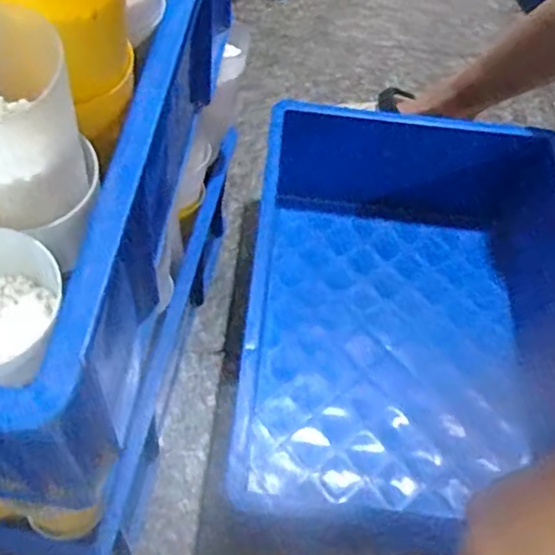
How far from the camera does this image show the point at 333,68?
1041mm

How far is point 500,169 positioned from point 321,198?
0.23m

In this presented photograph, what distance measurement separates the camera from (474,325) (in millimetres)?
814

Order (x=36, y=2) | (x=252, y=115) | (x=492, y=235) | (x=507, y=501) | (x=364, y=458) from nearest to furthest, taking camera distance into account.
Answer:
(x=36, y=2) < (x=507, y=501) < (x=364, y=458) < (x=492, y=235) < (x=252, y=115)

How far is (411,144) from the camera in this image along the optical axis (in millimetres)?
833

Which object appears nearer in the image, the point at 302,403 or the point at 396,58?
the point at 302,403

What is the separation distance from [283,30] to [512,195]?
0.48 metres

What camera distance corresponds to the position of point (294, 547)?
0.67 metres

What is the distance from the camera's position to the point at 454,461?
2.300 ft

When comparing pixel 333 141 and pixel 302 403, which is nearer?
pixel 302 403

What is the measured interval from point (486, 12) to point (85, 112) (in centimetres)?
102.8

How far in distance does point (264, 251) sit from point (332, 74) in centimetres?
46.4

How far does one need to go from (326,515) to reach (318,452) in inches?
2.45

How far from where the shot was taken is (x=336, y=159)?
845 millimetres

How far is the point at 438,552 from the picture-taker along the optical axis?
0.66 meters

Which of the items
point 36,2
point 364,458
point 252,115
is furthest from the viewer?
point 252,115

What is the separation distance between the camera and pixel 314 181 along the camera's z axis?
2.845ft

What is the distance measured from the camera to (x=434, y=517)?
0.67 metres

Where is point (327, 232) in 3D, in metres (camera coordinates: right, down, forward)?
(0.067, -0.061, 0.873)

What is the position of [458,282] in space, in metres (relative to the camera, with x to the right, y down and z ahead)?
(0.232, 0.006, 0.854)

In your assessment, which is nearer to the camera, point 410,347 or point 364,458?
point 364,458

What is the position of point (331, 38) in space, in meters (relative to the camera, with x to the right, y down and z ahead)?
(0.091, -0.400, 1.076)

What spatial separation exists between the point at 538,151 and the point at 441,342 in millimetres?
269
